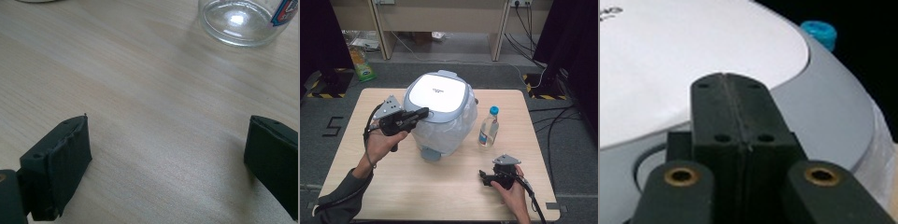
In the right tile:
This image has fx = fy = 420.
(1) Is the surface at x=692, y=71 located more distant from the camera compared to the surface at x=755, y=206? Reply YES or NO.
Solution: YES
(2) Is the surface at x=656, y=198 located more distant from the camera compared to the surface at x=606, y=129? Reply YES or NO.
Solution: NO
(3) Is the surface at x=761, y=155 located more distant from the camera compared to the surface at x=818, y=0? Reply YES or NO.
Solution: NO
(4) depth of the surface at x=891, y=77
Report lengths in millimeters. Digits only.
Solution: 930
